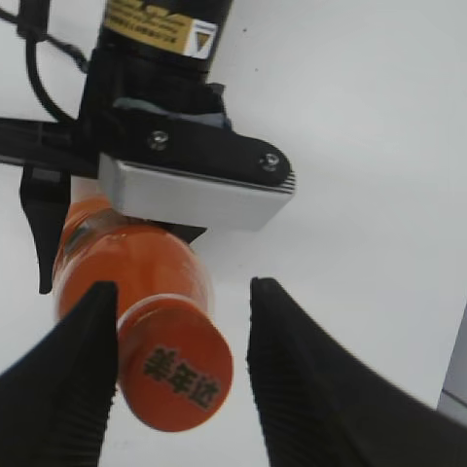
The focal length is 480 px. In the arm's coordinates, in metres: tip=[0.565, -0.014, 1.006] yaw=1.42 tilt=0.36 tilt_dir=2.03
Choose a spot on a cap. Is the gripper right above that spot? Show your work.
Cap: pixel (175, 377)
Spot straight below the gripper: (186, 315)
Offset right in the image ≈ -0.004 m
Offset up in the image ≈ -0.015 m
Image right, in the arm's axes = (cos(yaw), sin(yaw)) = (cos(1.42), sin(1.42)) = (0.150, 0.989)
Image up, in the arm's axes = (-sin(yaw), cos(yaw)) = (-0.989, 0.150)
Move = offset right × image right + offset up × image up = -0.004 × (0.150, 0.989) + (-0.015) × (-0.989, 0.150) = (0.014, -0.006) m
Target = tip + move = (0.565, -0.014) + (0.014, -0.006) = (0.579, -0.020) m
Length of the move = √(0.014² + (-0.006)²) = 0.015 m
Lined up (within 0.02 m)? 0.015 < 0.02, so yes
